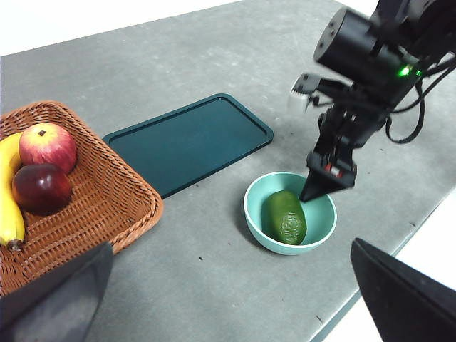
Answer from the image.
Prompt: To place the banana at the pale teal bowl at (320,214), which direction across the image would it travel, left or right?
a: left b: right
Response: b

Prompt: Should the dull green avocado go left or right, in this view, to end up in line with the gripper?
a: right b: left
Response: b

